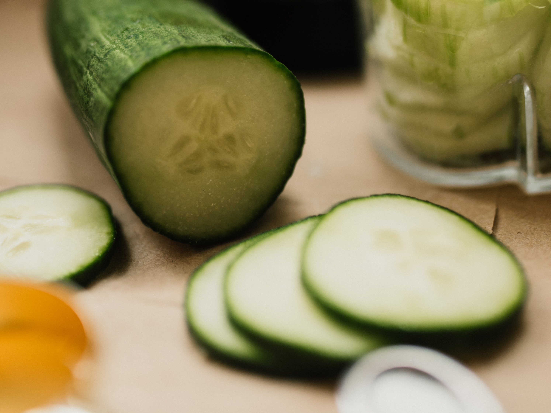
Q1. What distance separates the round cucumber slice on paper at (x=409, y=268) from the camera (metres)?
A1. 0.240 m

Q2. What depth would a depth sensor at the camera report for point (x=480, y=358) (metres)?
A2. 0.237 m

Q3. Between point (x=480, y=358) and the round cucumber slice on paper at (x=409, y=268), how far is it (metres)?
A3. 0.023 m

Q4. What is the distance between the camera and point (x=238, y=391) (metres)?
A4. 0.235 m

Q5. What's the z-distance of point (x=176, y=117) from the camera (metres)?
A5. 0.261 m

